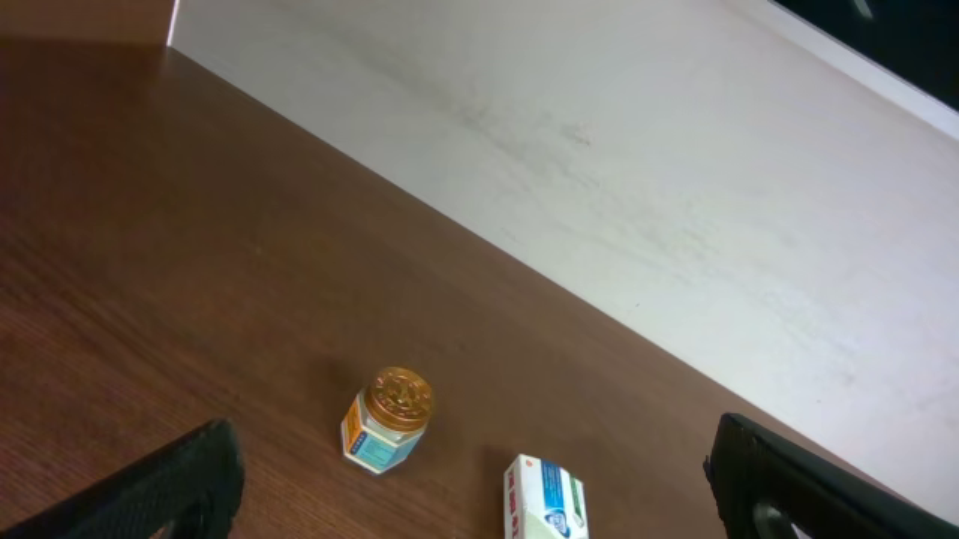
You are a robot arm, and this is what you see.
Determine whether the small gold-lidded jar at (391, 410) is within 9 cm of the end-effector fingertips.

No.

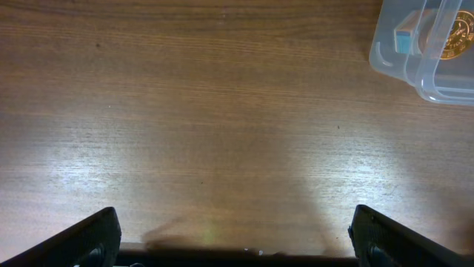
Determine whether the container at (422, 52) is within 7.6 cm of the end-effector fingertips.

No.

